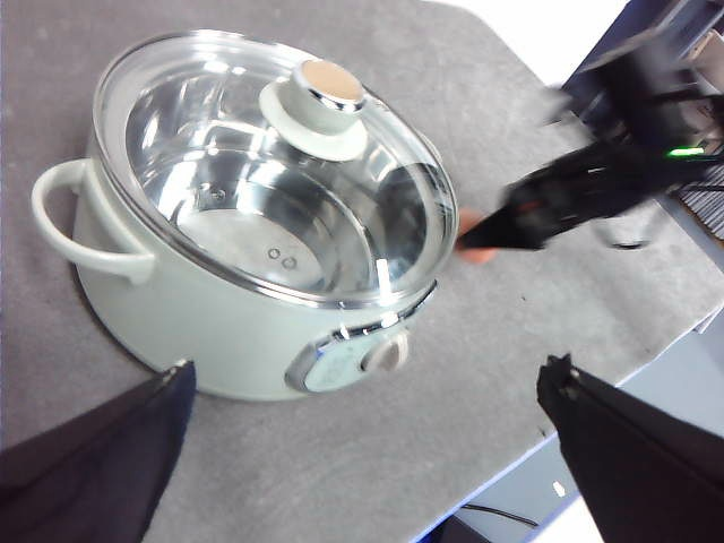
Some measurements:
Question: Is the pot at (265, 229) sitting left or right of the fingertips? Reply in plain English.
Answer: For the pot, it's left.

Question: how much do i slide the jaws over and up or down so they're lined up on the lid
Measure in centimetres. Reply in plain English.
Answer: Translate 9.6 centimeters left and 1.9 centimeters up.

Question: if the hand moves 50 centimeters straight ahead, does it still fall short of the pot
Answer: no

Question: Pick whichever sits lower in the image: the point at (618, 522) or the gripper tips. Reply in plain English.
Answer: The point at (618, 522) is lower in the image.

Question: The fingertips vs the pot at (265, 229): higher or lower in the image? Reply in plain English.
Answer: In the image, the fingertips appear lower than the pot at (265, 229).

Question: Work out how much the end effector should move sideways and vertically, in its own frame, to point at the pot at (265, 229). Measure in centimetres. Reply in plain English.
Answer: You'd move 9.4 centimeters left and 5.3 centimeters down.

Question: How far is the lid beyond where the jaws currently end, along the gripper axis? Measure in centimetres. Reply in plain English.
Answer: Something like 30.6 centimeters.

